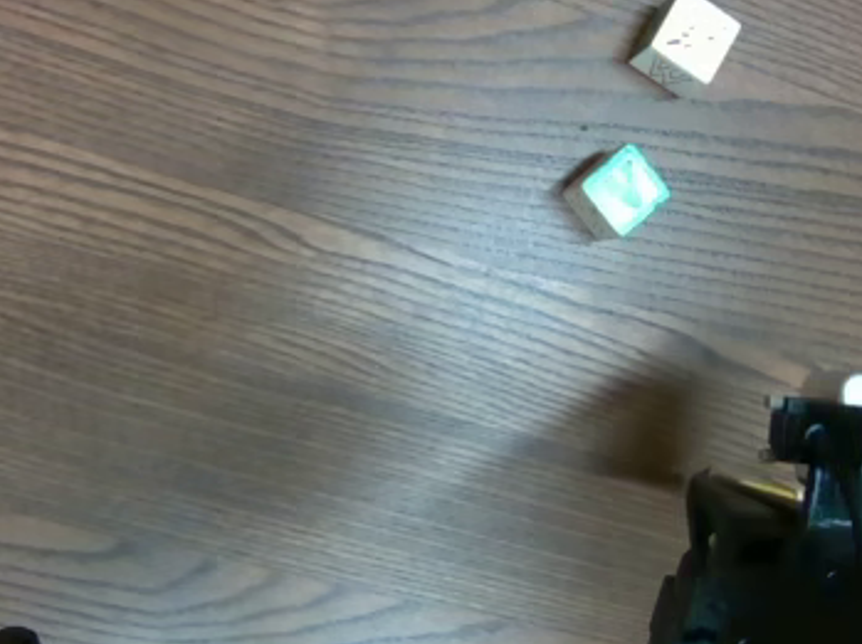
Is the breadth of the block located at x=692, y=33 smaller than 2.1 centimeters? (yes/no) No.
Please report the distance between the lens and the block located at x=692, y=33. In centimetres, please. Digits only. 33.7
